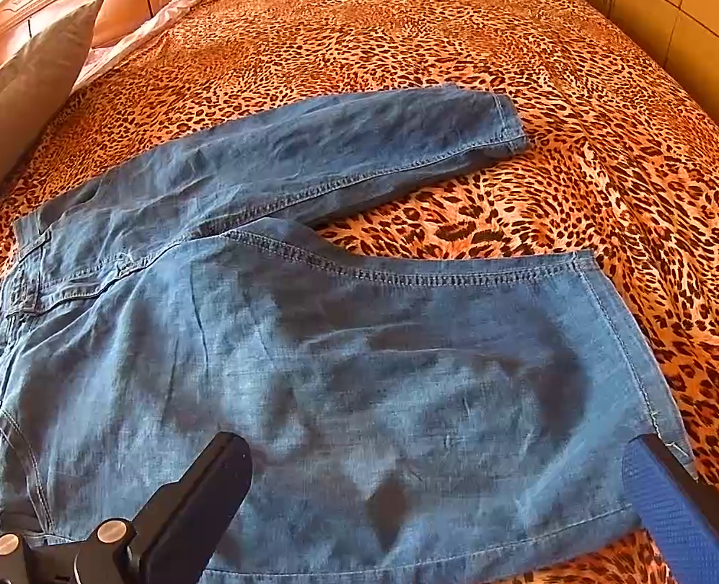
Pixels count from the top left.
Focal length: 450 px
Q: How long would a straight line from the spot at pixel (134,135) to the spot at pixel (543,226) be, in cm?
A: Best guess: 54.1 centimetres.
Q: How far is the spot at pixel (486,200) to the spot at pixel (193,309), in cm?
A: I'd say 25.6 centimetres.
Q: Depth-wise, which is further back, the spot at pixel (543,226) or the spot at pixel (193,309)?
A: The farther one is the spot at pixel (543,226).
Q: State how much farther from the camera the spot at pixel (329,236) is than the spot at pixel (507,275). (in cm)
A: Approximately 6.1 centimetres.
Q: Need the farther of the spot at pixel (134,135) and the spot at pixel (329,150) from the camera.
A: The spot at pixel (134,135).
